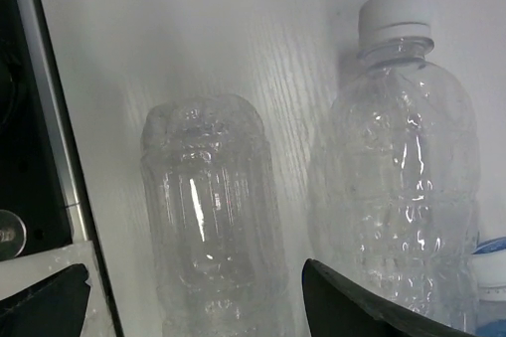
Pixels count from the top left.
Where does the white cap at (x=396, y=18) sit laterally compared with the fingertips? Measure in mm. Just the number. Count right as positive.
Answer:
94
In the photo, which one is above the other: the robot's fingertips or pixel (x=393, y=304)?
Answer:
the robot's fingertips
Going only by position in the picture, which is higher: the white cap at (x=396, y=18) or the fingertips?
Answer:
the white cap at (x=396, y=18)
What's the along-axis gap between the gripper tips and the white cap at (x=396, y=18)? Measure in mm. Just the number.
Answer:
108
